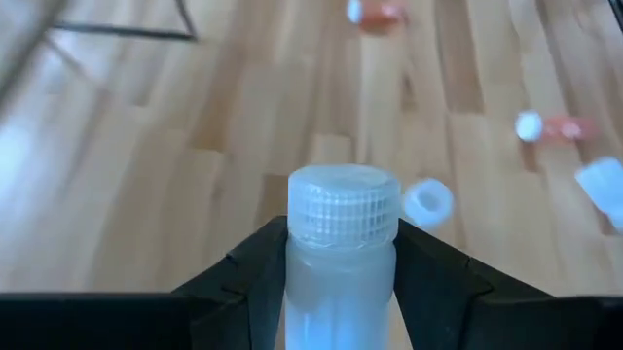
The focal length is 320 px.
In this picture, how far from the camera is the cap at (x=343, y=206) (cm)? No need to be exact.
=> 8
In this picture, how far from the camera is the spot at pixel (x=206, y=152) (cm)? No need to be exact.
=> 31
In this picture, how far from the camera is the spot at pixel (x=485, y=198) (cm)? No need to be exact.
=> 29
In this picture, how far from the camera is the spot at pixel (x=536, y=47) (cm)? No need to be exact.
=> 37
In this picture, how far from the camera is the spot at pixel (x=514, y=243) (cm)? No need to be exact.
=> 27
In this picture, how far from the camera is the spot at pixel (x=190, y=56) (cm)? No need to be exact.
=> 36
